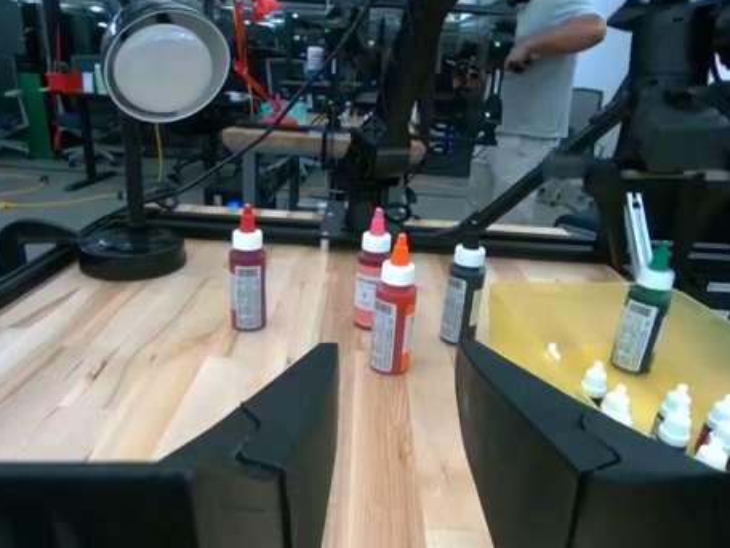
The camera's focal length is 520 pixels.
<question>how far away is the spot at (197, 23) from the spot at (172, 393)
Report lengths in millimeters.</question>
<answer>360 mm</answer>
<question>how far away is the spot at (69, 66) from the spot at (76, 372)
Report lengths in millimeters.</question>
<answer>4048 mm</answer>
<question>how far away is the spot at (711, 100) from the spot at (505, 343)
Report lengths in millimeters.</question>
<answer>241 mm</answer>
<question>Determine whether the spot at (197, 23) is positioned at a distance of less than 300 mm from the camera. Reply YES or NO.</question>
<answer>NO</answer>
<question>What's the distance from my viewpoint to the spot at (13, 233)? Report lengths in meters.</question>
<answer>0.620 m</answer>
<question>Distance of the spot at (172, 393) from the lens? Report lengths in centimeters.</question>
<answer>39.9 cm</answer>
